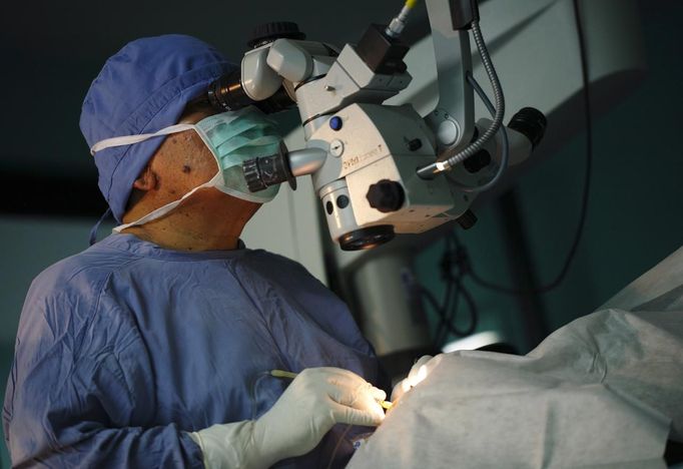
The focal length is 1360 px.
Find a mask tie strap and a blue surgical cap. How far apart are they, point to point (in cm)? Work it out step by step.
Mask tie strap: at (137, 137), depth ≈ 160.4 cm
Blue surgical cap: at (142, 104), depth ≈ 160.9 cm
Difference across the image ≈ 4.0 cm
Depth difference = 160.9 - 160.4 = 0.5 cm
Distance = sqrt(difference across the image^2 + depth difference^2) = sqrt(4.0^2 + 0.5^2) = 4.0 cm
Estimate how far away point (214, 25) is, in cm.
210.7
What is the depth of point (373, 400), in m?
1.494
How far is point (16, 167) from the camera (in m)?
2.037
